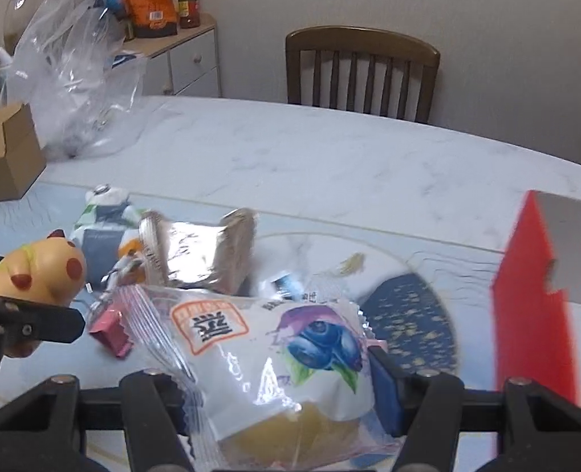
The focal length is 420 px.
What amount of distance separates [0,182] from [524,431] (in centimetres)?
60.3

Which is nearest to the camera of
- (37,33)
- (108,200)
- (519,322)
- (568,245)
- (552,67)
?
(519,322)

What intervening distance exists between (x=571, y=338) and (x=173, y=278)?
27.3cm

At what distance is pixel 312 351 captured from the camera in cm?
11.0

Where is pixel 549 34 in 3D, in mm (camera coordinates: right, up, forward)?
(744, 595, 962)

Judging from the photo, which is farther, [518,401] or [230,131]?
[230,131]

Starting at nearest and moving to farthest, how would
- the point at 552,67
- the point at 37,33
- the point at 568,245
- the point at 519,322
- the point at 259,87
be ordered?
1. the point at 519,322
2. the point at 568,245
3. the point at 37,33
4. the point at 552,67
5. the point at 259,87

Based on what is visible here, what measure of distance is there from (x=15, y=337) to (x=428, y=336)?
28.8cm

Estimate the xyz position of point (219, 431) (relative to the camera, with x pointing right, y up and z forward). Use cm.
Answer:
(-1.9, -5.1, 10.1)

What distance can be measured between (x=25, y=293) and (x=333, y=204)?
0.343 metres

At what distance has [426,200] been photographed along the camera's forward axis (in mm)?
474

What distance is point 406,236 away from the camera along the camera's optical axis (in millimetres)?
422

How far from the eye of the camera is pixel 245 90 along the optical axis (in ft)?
4.477

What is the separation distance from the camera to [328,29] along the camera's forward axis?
112.0cm

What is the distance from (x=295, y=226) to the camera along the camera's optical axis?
17.17 inches

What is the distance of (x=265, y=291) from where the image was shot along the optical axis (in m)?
0.344

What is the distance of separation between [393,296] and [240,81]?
3.844ft

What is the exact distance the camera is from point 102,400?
0.274 feet

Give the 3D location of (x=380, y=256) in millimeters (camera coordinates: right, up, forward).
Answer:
(85, -19, 398)

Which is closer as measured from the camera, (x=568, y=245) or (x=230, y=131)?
(x=568, y=245)

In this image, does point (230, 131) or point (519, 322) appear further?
point (230, 131)

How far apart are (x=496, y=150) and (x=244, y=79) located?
3.179 feet

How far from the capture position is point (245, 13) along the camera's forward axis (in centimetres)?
119.7
